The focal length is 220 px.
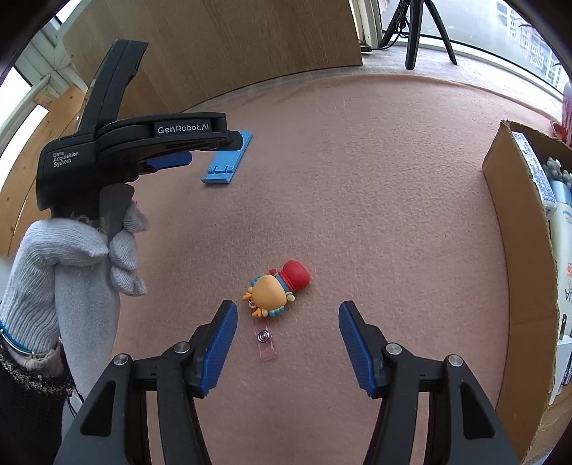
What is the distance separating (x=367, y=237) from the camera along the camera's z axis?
0.16 meters

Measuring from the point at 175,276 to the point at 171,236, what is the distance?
4.9cm

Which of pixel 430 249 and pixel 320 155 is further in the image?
pixel 320 155

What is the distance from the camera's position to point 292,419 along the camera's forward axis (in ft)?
0.41

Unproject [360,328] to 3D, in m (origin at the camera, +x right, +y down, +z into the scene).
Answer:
(0.032, 0.035, 0.087)

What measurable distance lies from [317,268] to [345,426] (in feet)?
0.40

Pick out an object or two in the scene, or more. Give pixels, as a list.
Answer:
- clear strap [266,343]
- cardboard box [515,250]

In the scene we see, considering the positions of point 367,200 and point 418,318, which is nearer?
point 418,318

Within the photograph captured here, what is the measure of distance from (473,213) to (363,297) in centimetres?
12.3

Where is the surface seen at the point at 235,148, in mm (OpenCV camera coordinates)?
(-48, -93, 187)

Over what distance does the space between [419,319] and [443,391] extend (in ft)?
0.28

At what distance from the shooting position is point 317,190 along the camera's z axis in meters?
0.18

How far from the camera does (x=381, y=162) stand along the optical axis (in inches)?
6.97

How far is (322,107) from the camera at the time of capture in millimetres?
226

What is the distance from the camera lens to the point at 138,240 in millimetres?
240

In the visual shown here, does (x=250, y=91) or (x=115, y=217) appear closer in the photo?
(x=115, y=217)

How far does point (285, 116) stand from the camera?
237mm

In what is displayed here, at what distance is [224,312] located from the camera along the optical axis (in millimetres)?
104
